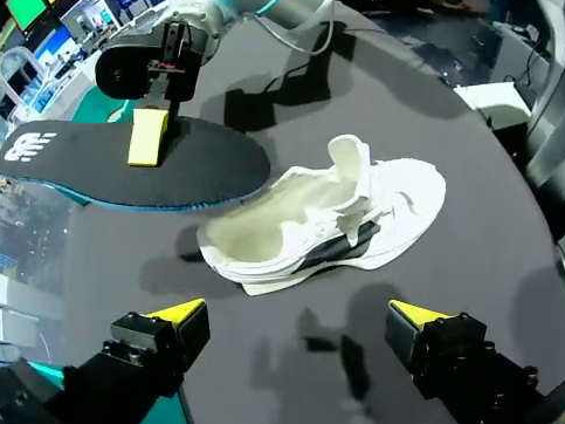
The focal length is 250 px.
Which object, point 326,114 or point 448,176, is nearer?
point 448,176

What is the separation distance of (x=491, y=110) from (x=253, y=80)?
2.590 ft

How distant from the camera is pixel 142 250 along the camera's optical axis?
381 millimetres

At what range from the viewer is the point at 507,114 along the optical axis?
54.9cm

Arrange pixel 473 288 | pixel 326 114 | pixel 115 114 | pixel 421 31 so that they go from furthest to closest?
pixel 421 31 → pixel 115 114 → pixel 326 114 → pixel 473 288

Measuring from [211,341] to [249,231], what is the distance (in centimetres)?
16.7

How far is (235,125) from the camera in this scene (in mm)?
447

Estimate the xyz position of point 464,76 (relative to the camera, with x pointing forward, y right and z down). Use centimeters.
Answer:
(134.5, 141.3, -109.7)

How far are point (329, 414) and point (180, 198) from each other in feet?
0.920

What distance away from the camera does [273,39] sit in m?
0.592

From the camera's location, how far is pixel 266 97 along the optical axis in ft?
1.519

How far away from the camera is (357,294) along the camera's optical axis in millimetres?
272

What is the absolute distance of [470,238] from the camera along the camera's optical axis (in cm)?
25.6

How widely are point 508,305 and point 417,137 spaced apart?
29.0 cm

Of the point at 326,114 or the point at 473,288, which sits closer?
the point at 473,288

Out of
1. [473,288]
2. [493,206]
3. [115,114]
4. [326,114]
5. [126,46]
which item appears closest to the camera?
[126,46]

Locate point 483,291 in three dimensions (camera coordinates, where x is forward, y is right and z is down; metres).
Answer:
(0.224, 0.251, 0.101)

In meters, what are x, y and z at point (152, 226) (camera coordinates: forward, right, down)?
(0.396, -0.231, 0.025)

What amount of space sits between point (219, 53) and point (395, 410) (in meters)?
0.899

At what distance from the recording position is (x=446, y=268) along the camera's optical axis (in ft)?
0.828

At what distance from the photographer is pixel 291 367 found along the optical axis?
25.4 centimetres

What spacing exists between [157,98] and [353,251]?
0.231 m
